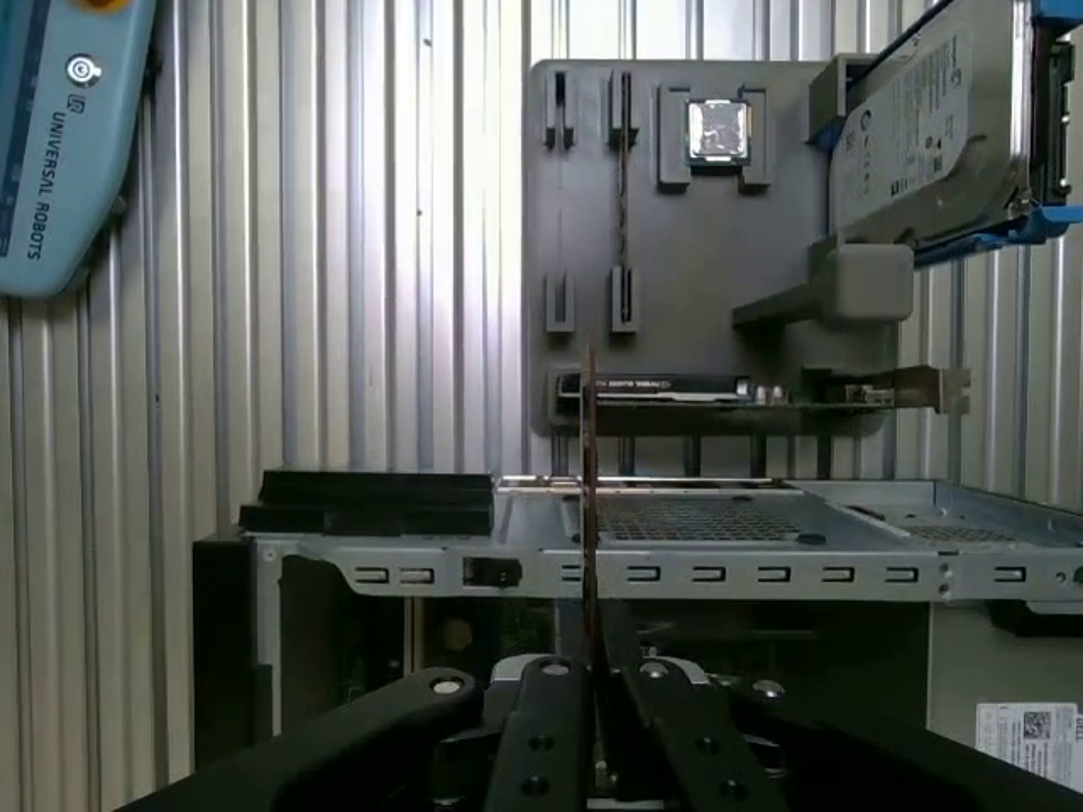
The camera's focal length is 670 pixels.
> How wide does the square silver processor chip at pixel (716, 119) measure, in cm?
around 3.3cm
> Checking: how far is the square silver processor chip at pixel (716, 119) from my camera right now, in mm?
around 368mm
